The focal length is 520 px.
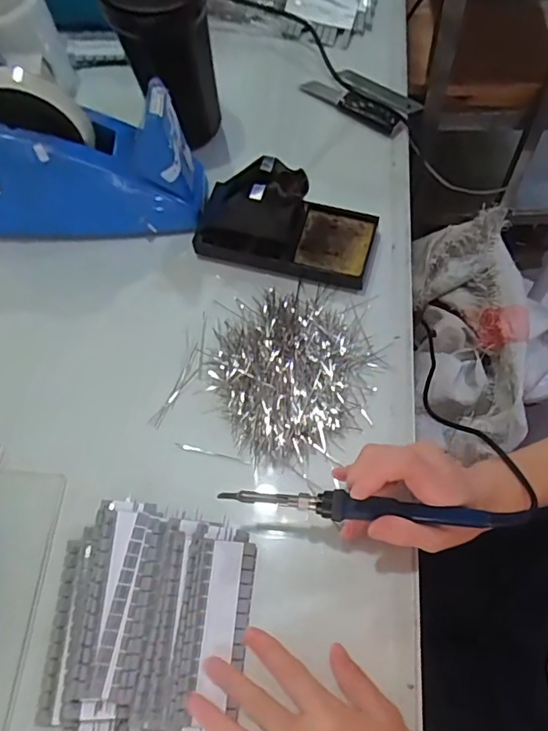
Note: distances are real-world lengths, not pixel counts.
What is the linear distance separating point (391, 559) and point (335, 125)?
0.460 m

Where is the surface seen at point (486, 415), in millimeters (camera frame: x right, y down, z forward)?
(367, 89, 836)

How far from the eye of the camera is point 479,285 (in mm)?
936

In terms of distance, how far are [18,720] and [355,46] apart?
725 mm

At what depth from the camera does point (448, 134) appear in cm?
122.6

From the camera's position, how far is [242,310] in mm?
493

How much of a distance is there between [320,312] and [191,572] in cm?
25.2

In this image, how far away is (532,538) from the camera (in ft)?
1.352

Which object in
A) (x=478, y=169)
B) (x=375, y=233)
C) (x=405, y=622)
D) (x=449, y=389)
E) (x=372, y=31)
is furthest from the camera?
(x=478, y=169)

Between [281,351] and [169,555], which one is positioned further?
[281,351]

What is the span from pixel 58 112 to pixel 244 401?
264 mm

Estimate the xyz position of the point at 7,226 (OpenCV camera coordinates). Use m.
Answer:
(-0.230, -0.113, 0.542)

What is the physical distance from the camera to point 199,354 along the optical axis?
47.0 centimetres

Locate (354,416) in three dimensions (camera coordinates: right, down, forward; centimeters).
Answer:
(7.2, 4.7, 43.1)

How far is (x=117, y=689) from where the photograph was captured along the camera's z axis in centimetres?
33.0

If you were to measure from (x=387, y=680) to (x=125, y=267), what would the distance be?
42.7cm

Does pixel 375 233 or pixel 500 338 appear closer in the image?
pixel 375 233

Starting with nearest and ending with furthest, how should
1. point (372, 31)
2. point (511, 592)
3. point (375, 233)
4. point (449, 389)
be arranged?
point (511, 592) < point (375, 233) < point (372, 31) < point (449, 389)

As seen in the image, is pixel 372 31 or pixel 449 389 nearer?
pixel 372 31

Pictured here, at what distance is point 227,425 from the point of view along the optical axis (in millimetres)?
438

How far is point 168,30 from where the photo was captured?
1.634 ft

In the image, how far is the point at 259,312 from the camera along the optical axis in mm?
492

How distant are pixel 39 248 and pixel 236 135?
0.230 meters
